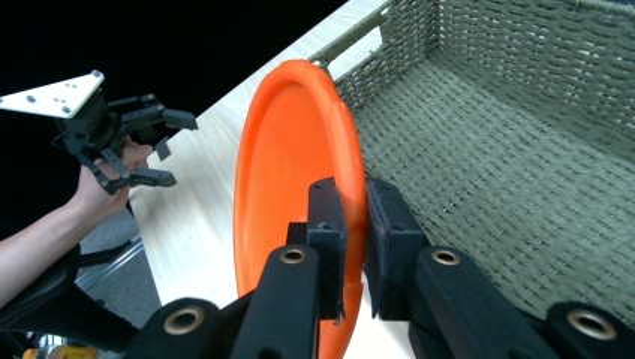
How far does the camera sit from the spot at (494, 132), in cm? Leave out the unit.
36.1
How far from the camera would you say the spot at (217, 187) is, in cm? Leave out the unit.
47.7
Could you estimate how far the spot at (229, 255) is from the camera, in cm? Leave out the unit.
41.0
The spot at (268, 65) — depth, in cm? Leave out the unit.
59.0
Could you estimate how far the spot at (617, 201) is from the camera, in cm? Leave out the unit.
28.7
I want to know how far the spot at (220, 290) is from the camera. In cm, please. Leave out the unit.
38.9
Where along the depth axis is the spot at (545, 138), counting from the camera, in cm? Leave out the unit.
33.8
